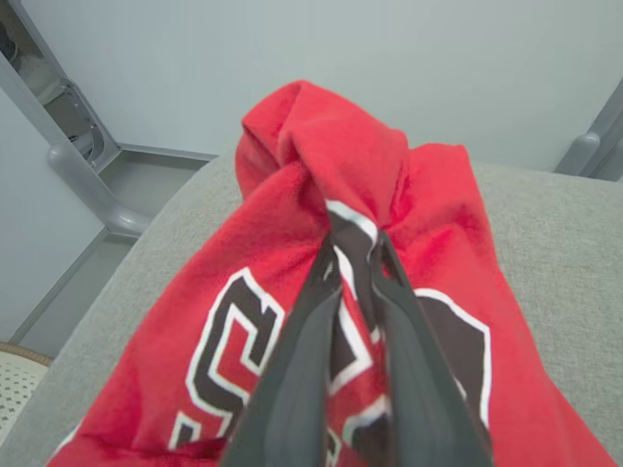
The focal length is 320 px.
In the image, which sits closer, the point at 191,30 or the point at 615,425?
the point at 615,425

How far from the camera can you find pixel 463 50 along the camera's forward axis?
421mm

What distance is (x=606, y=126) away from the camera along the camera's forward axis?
0.435 meters

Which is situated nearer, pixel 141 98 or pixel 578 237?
pixel 578 237

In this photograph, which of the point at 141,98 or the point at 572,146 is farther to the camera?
the point at 141,98

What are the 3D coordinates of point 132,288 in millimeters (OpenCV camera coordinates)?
(-121, 38, 230)

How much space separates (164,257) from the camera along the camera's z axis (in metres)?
0.241

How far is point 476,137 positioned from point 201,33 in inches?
19.30

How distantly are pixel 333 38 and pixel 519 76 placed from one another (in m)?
0.281

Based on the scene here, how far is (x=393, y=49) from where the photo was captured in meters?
0.449

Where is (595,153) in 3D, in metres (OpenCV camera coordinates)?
(0.481, -0.136, 0.474)

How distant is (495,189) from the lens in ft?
0.774

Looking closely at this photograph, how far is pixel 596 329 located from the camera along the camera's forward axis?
0.158 m

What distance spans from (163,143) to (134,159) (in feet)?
0.449

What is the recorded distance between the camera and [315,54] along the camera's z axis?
19.35 inches

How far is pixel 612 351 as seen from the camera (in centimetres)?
15.0

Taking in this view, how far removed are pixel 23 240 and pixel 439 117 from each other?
0.678m
